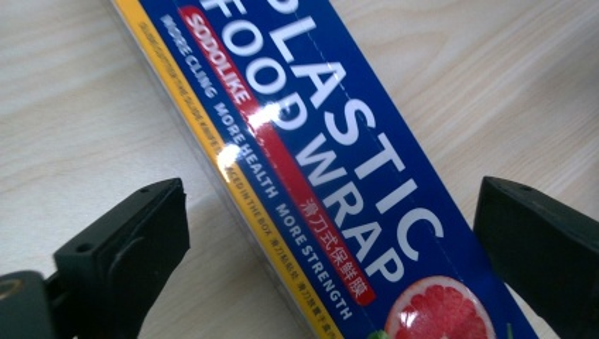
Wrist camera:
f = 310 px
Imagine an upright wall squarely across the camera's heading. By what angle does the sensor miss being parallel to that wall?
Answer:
75°.
